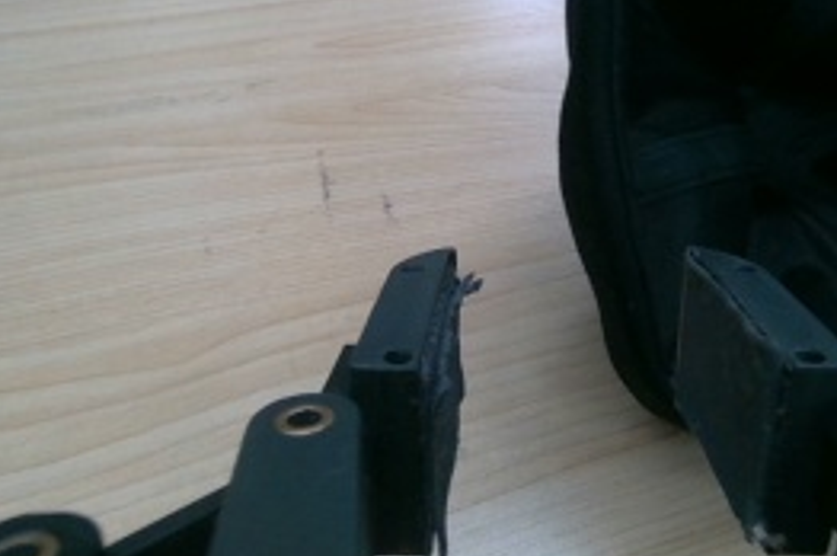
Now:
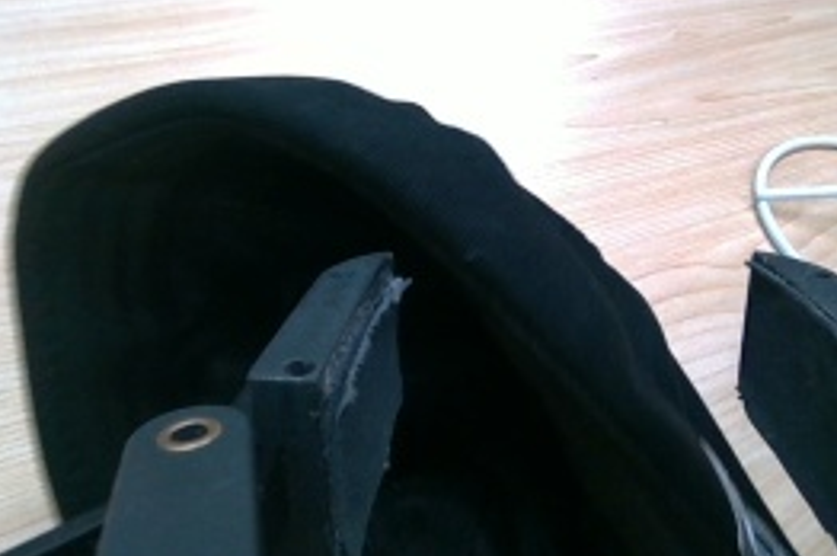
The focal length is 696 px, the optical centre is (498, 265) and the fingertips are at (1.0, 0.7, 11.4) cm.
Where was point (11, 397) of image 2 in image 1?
[427, 195]
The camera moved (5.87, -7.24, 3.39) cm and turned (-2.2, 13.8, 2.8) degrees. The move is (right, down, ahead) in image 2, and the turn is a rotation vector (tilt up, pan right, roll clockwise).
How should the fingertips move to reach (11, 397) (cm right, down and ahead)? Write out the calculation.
In image 1: (427, 195)
Lens distortion: small
Corrected for the turn = (427, 195) rotated by (2.2, -13.8, -2.8) degrees = (245, 171)
Disparity in x = 245 - 11 = 234 px
Pixels from centre = 245 - 498 = -253 px
Depth = (focal length × move right - pixels from centre × move ahead) / disparity = (696 × 5.87 - (-253) × 3.39) / 234 = (4085.52 - (-857.67)) / 234 = 4943.19 / 234 = 21.1 cm
Right of the camera ≈ -14.9 cm
Down from the camera ≈ 4.1 cm
Offset = (right, down, depth) - fingertips = (-14.9, 4.1, 21.1) - (1.0, 0.7, 11.4) = (-15.9, 3.4, 9.7) cm
Between the fingers? no
